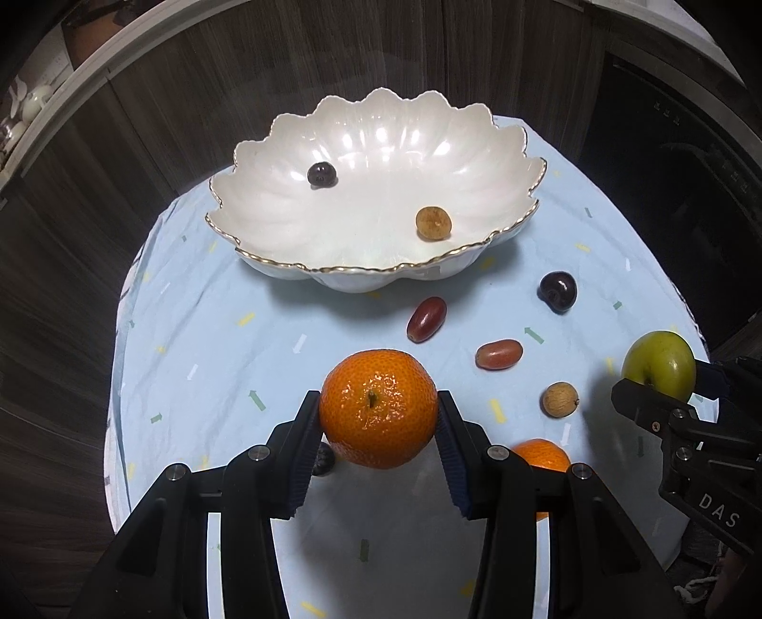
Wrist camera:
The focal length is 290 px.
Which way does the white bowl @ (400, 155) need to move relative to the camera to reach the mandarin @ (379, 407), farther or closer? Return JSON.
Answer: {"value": "closer"}
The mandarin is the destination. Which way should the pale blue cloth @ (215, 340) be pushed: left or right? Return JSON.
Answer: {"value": "right"}
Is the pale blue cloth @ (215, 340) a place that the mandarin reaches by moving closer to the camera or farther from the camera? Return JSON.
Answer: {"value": "farther"}
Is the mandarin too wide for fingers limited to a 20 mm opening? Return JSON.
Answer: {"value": true}
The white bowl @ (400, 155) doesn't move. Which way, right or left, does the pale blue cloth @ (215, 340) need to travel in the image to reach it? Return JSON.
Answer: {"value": "right"}
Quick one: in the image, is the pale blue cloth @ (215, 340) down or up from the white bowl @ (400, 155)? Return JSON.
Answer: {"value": "down"}
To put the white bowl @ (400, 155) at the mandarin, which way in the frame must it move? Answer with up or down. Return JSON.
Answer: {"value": "down"}
